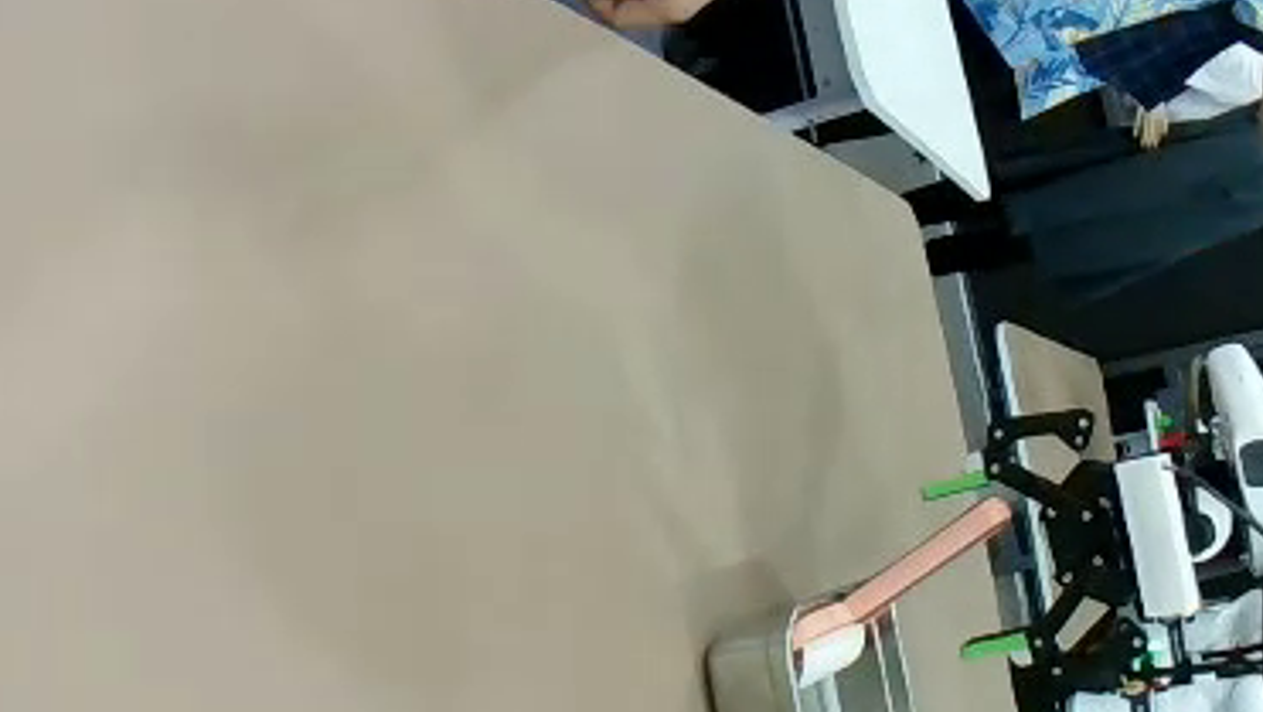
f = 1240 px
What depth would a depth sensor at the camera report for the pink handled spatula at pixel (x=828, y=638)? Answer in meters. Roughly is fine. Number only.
0.70
